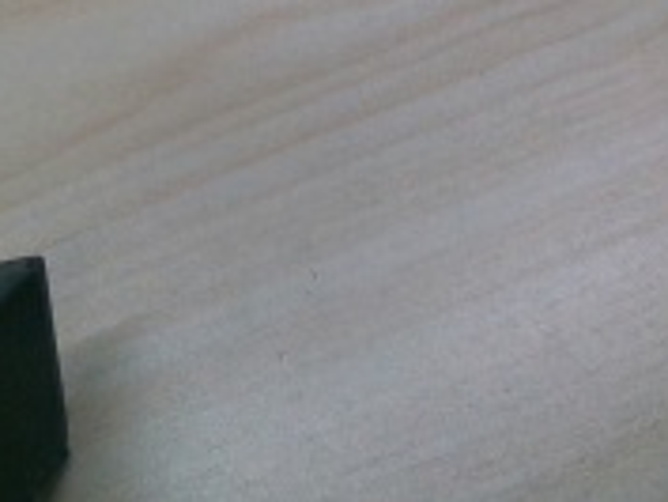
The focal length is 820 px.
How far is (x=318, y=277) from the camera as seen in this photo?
118 millimetres

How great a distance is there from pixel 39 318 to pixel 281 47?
0.067m

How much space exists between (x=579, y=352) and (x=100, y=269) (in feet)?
0.227

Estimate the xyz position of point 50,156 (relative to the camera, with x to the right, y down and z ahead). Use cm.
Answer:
(-4.3, -1.5, 12.8)

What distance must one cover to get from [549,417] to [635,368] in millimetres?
14

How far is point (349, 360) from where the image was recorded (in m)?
0.114

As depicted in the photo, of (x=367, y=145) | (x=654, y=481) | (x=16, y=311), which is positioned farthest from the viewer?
(x=367, y=145)

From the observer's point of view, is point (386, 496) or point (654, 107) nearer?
point (386, 496)

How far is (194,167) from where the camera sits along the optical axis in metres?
0.126

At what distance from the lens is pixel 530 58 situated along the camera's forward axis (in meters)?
0.132

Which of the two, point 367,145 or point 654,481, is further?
point 367,145

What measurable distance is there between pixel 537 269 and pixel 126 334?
0.059 meters

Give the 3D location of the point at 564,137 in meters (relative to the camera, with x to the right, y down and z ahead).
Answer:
(0.036, -0.018, 0.125)

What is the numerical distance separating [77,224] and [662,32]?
0.098 m

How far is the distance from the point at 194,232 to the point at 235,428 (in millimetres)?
30

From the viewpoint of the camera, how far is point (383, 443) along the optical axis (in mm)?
109

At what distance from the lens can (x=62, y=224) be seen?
0.123 metres

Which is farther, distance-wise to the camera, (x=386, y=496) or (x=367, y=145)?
(x=367, y=145)

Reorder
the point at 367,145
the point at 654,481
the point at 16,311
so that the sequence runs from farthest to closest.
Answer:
the point at 367,145
the point at 654,481
the point at 16,311

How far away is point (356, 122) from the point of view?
5.06 inches

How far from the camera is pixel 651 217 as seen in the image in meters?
0.119

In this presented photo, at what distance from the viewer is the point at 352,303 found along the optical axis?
0.117 metres

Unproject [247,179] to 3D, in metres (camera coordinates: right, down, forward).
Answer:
(-0.013, -0.011, 0.125)
